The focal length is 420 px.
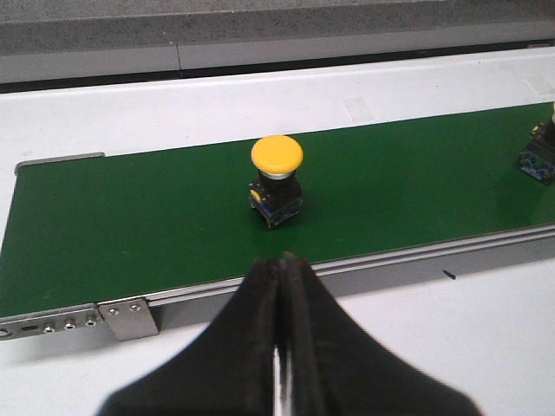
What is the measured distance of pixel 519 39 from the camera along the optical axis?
2.177ft

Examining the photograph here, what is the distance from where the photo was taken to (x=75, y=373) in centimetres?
34.6

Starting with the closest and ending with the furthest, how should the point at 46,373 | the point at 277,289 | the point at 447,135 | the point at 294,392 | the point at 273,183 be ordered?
1. the point at 294,392
2. the point at 277,289
3. the point at 273,183
4. the point at 46,373
5. the point at 447,135

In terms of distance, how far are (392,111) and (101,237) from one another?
0.395 metres

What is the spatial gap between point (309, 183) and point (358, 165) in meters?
0.055

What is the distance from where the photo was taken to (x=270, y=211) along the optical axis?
0.335 m

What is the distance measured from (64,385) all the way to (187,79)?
40.1 centimetres

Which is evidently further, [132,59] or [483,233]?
[132,59]

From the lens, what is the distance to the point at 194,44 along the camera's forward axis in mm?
555

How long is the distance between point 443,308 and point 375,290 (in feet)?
0.203

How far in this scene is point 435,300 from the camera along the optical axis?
399mm

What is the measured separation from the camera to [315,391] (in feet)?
0.215

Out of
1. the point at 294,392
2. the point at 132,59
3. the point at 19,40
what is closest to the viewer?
the point at 294,392

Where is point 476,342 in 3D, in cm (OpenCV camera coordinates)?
(17.3, 13.4, 37.4)

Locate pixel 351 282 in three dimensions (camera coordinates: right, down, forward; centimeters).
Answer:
(7.0, 9.0, 40.7)

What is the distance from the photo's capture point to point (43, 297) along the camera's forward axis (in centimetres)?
31.2

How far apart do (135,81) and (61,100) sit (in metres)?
0.097

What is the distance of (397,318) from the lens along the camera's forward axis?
38.6 cm

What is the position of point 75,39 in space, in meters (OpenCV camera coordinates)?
(-0.244, -0.180, 0.516)

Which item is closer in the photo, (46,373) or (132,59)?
(46,373)

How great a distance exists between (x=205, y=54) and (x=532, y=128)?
15.78 inches

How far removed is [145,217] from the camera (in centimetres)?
36.0
